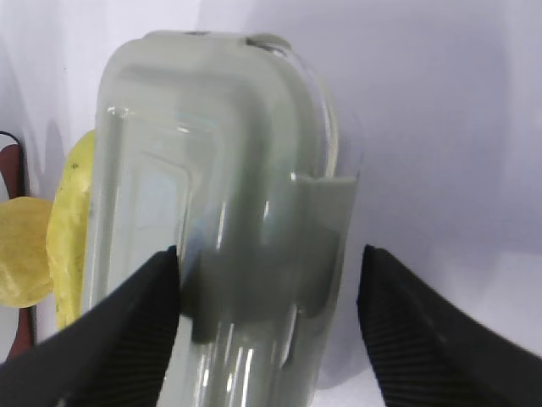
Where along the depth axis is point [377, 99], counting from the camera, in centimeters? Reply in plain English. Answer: Looking through the camera, point [377, 99] is about 14.7 centimetres away.
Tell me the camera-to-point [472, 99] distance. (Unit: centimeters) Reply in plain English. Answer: The range from the camera to point [472, 99] is 12.6 centimetres.
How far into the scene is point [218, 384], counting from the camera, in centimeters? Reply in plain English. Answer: The camera is separated from point [218, 384] by 10.8 centimetres.
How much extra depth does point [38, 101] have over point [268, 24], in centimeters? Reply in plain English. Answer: Measured from the camera, point [38, 101] sits behind point [268, 24] by 15.8 centimetres.
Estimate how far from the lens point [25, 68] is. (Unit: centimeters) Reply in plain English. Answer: Looking through the camera, point [25, 68] is about 35.0 centimetres away.
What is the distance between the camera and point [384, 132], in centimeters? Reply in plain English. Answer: The camera sees point [384, 132] at a depth of 14.6 centimetres.
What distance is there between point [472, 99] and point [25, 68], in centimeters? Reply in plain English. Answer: From point [472, 99] to point [25, 68] it is 35.6 centimetres.
